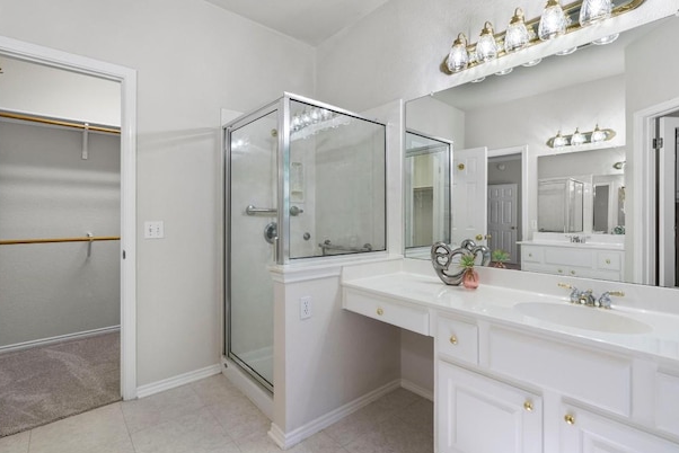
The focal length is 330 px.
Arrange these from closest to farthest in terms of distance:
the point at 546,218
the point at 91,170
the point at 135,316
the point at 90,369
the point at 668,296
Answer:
the point at 668,296
the point at 546,218
the point at 135,316
the point at 90,369
the point at 91,170

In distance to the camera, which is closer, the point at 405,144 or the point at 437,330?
the point at 437,330

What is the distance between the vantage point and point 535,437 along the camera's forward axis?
1131mm

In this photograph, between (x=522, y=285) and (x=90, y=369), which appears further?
(x=90, y=369)

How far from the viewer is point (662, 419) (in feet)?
2.89

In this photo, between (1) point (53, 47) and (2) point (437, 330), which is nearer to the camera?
(2) point (437, 330)

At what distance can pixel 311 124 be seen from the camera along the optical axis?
6.53 feet

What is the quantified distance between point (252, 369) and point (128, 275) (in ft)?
3.26

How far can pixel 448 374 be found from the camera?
138cm

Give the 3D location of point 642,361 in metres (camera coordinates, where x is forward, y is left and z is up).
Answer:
(0.90, -0.83, -0.37)

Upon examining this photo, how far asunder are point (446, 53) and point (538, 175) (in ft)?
2.98

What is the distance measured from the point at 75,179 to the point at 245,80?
1.90 meters

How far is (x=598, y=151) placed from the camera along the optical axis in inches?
57.1

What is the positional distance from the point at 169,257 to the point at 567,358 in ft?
7.34

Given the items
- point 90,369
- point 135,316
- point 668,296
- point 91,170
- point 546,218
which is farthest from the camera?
point 91,170

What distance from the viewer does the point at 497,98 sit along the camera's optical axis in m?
1.76

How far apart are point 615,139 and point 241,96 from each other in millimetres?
2335

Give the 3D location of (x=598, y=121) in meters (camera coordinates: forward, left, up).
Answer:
(1.44, -1.14, 0.46)

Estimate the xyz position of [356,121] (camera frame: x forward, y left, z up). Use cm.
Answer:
(220, -12, 71)

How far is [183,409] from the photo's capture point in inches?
78.6

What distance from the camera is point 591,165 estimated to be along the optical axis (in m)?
1.48

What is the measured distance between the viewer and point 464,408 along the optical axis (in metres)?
1.33

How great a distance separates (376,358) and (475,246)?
3.13 feet
